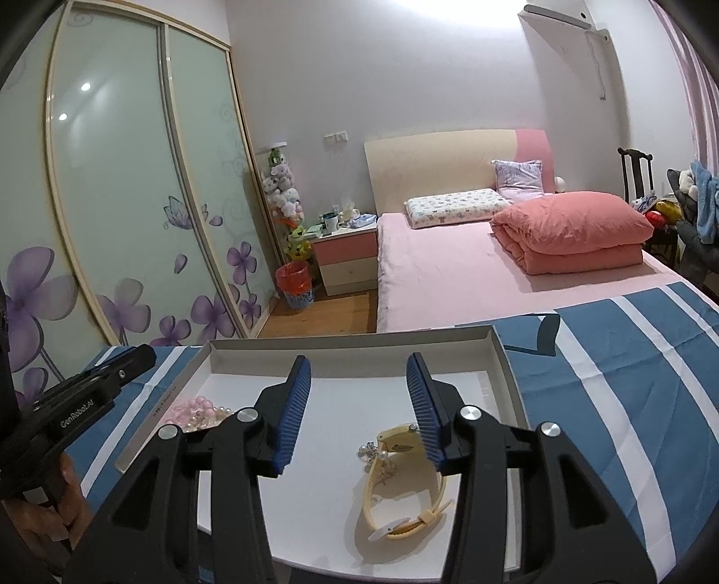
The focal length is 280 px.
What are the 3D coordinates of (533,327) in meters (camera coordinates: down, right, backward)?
(0.040, 0.194, -0.265)

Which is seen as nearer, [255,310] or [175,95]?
[175,95]

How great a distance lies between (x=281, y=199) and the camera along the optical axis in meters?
1.88

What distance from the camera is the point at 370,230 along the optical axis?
1793 millimetres

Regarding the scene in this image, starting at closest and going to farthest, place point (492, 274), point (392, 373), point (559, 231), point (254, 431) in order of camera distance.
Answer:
point (254, 431) → point (392, 373) → point (559, 231) → point (492, 274)

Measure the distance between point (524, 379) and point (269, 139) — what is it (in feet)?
7.44

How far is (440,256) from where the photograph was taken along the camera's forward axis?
1.23 m

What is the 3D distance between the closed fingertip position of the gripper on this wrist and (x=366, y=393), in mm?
127

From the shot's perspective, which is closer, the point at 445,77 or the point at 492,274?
the point at 492,274

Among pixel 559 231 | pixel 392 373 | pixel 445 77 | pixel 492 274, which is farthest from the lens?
pixel 445 77

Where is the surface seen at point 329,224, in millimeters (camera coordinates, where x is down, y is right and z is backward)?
(-476, -212, -1918)

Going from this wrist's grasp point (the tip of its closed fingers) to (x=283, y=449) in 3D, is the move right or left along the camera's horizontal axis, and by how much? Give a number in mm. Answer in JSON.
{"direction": "left", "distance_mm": 23}

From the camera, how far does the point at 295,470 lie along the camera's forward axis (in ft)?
0.59

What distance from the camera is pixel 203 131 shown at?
1.33 metres

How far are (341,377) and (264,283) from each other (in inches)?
74.60

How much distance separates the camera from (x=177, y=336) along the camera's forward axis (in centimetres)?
109.9

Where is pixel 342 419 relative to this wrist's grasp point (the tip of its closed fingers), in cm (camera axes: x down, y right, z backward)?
(7.3, -1.5, -9.1)

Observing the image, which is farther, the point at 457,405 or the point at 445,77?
the point at 445,77

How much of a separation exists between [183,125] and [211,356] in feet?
5.13

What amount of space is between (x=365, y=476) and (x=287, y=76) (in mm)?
2391

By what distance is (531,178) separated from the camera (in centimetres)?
162.9

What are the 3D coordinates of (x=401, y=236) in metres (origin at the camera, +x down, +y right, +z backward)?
(-0.315, 0.244, -1.552)

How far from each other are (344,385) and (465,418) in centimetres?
19.8

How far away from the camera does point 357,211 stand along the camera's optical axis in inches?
78.68

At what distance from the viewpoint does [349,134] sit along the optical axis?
6.002 ft

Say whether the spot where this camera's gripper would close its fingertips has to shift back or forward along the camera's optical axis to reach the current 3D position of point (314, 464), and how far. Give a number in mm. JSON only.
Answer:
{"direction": "forward", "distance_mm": 54}

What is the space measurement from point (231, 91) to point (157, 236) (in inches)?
57.18
